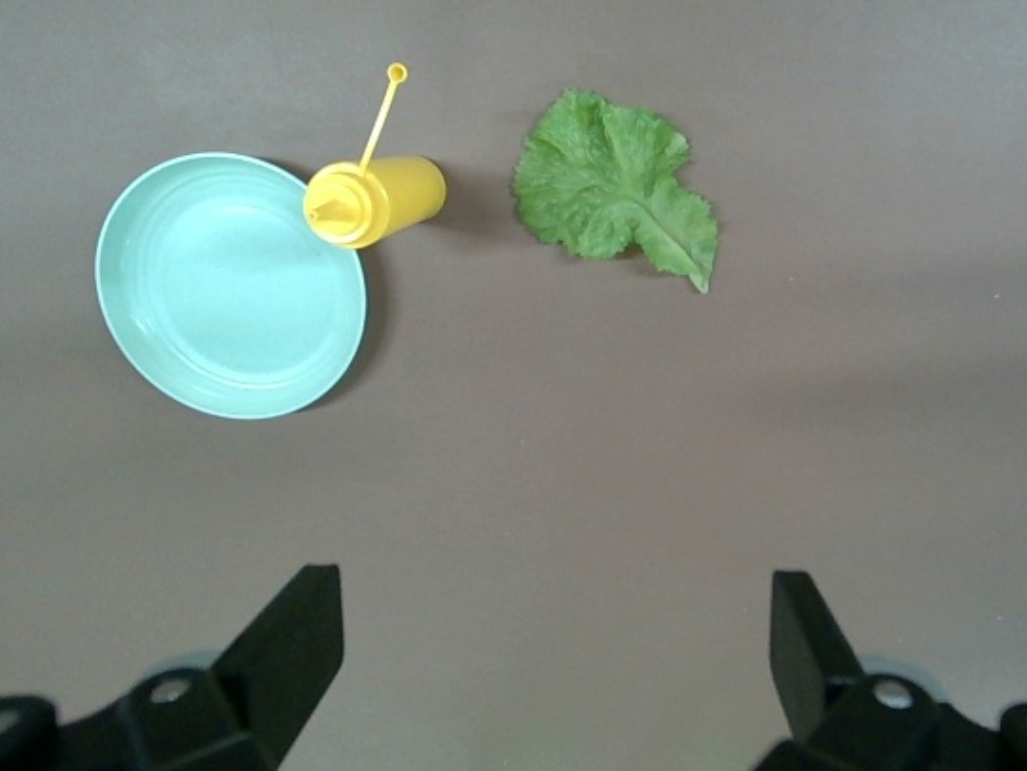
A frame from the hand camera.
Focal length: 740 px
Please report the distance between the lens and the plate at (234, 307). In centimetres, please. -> 55.6 cm
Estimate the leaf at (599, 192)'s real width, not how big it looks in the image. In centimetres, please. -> 14.1 cm
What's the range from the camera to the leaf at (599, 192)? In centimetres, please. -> 52.9 cm
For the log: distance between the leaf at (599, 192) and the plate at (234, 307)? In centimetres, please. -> 29.2 cm
